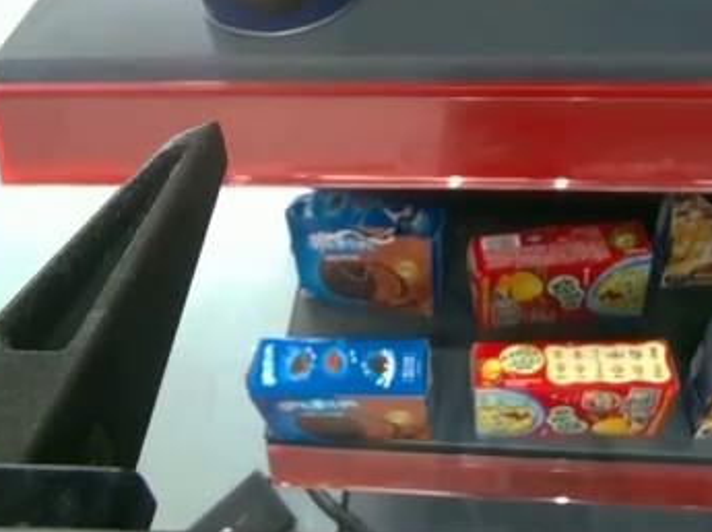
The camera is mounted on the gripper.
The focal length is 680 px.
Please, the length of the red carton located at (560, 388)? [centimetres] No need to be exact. 15 centimetres
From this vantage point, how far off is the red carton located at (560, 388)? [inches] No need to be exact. 19 inches
